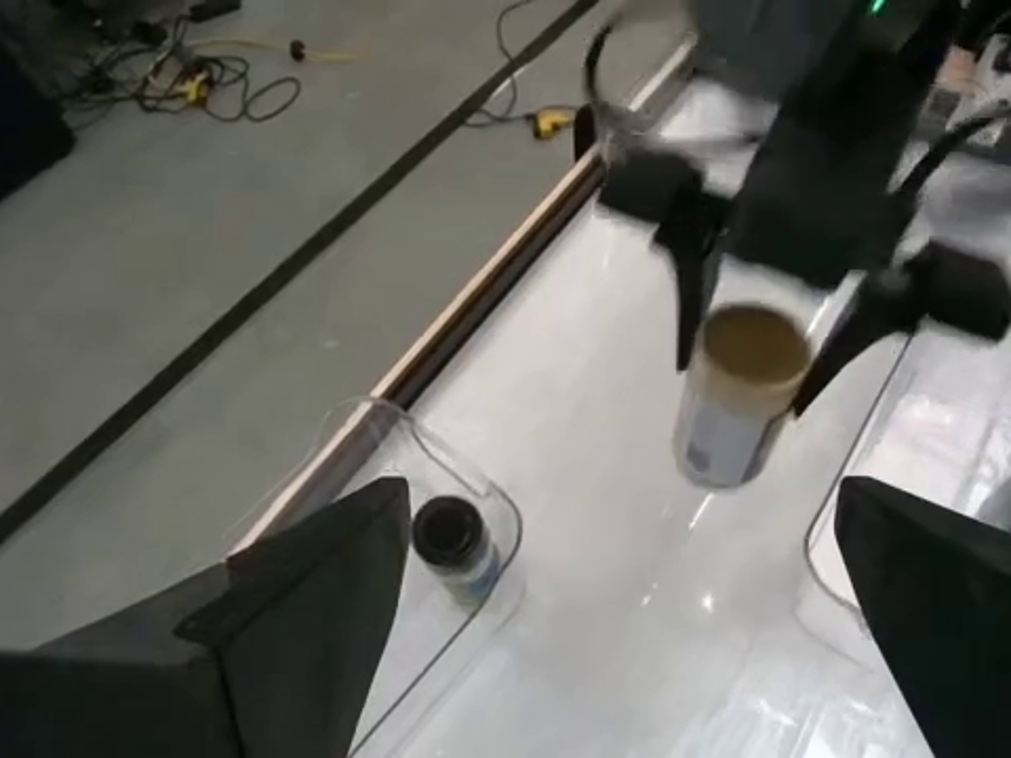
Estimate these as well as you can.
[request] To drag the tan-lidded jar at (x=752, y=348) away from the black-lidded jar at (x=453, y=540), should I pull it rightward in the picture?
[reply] yes
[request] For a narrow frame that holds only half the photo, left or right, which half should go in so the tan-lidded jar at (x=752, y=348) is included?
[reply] right
